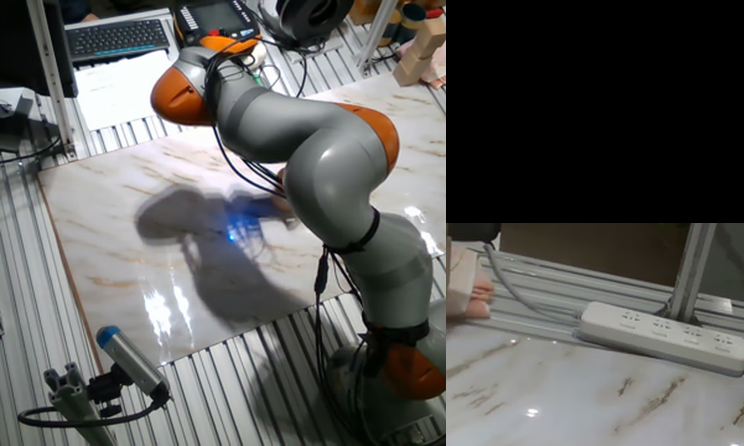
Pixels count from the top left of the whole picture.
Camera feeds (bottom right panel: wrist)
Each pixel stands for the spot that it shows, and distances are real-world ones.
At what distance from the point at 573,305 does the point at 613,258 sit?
54.27 inches

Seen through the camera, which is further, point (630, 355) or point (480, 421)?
point (630, 355)

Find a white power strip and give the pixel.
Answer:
(661, 336)

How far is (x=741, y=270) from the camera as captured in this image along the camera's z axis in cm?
201.1

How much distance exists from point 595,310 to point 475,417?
0.857 feet

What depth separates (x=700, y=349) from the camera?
2.607 ft

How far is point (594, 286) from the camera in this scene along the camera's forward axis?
976 mm

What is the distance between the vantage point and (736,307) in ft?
3.288

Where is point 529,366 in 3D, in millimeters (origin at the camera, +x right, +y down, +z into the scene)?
(-75, 38, 734)

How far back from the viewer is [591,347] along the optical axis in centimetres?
80.1

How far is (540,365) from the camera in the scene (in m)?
0.738

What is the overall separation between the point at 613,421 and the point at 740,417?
15.7 centimetres

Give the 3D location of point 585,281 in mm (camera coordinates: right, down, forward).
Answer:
(-14, -83, 986)

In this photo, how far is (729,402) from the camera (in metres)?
0.735

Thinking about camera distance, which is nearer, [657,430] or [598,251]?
[657,430]

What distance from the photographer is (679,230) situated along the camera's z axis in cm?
214.7

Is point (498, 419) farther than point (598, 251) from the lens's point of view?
No

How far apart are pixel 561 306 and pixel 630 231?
134.3 cm
